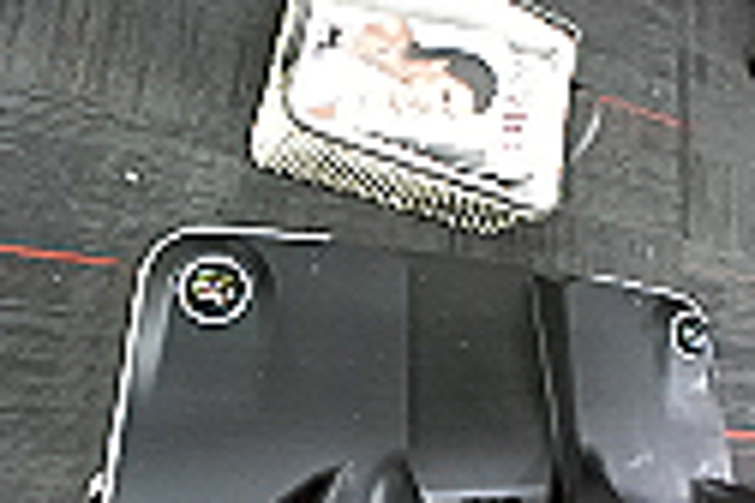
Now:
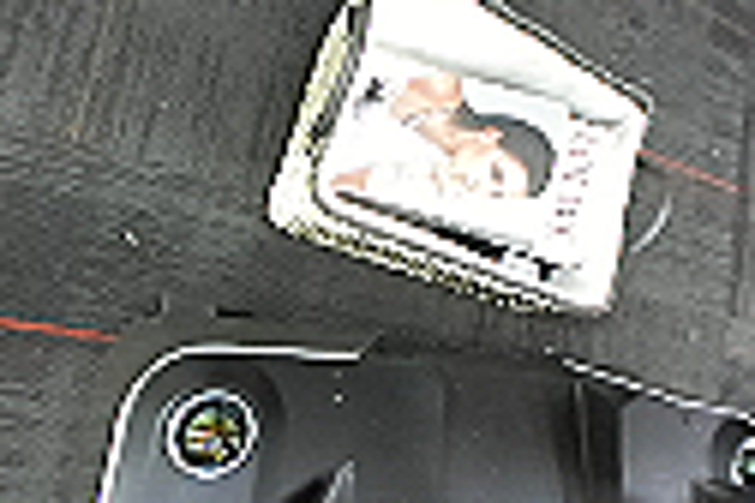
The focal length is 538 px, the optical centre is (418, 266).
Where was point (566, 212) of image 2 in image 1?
[512, 128]
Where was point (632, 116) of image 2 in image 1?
[563, 45]
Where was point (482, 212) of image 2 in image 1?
[437, 130]
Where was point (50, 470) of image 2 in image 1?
[78, 376]
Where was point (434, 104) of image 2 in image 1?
[389, 44]
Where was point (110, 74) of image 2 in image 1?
[104, 39]
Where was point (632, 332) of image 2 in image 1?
[591, 250]
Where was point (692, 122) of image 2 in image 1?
[629, 65]
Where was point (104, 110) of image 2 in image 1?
[101, 69]
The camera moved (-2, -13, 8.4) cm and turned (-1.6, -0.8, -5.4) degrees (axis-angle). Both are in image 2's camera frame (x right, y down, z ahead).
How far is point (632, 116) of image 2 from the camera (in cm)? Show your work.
In image 1: (563, 45)
Lens distortion: small
With the camera's turn undone = (563, 45) rotated by (1.6, 0.8, 5.4) degrees = (594, 42)
Disparity in y = 42 − 116 = -74 px
Pixels from centre = 42 − 266 = -224 px
Depth = (focal length × move down − pixels from centre × move ahead) / disparity = (538 × (-13) − (-224) × 8.4) / (-74) = (-6994 − (-1881.6)) / (-74) = -5112.4 / (-74) = 69.1 cm
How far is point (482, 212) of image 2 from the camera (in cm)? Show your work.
In image 1: (437, 130)
Lens distortion: small
With the camera's turn undone = (437, 130) rotated by (1.6, 0.8, 5.4) degrees = (458, 117)
Disparity in y = 117 − 212 = -95 px
Pixels from centre = 117 − 266 = -149 px
Depth = (focal length × move down − pixels from centre × move ahead) / disparity = (538 × (-13) − (-149) × 8.4) / (-95) = (-6994 − (-1251.6)) / (-95) = -5742.4 / (-95) = 60.4 cm
